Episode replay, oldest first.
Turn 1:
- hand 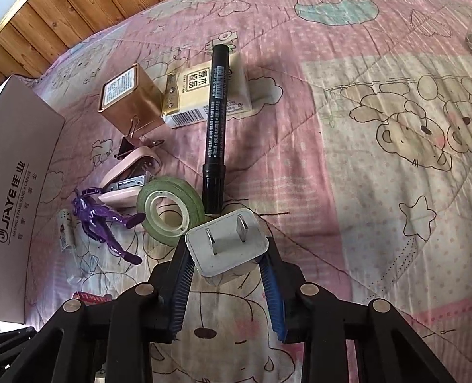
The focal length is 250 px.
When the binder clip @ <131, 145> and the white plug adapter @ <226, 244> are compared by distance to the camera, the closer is the white plug adapter.
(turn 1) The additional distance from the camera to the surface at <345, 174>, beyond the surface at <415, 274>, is 3.8 cm.
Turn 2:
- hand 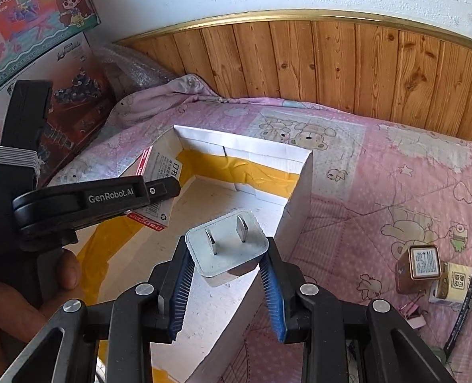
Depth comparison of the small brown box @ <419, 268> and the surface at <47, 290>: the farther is the small brown box @ <419, 268>.
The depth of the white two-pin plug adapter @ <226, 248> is 10.3 cm.
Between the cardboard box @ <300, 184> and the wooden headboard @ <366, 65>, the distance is 35.2 cm.
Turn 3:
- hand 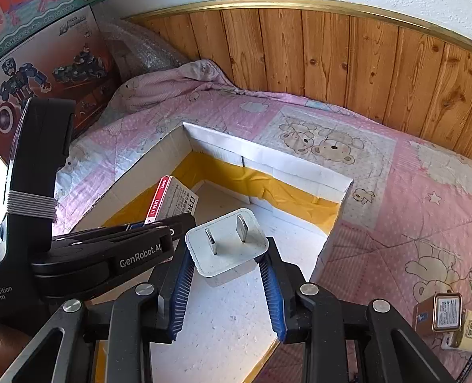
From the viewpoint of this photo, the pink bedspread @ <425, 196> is 31.3 cm away.
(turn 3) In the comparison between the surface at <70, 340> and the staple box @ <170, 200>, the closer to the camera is the surface at <70, 340>.
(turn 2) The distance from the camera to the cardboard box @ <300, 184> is 25.6 cm.
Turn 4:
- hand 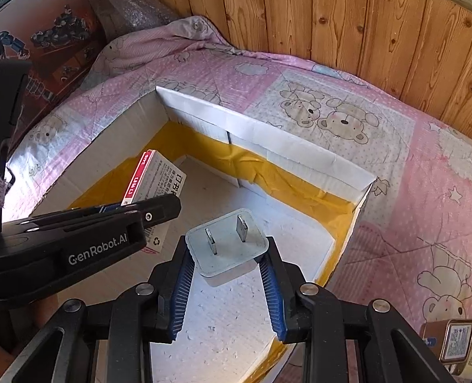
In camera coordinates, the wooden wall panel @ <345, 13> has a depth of 28.4 cm.
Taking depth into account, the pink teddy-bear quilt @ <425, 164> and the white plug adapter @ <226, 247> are 33.2 cm apart.
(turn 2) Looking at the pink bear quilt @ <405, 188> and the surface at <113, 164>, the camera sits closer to the pink bear quilt @ <405, 188>.
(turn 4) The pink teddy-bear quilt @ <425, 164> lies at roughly 27.6 cm from the camera.
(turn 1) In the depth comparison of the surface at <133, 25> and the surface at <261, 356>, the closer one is the surface at <261, 356>.
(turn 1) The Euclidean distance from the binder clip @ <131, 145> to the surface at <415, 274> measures 23.0 cm.
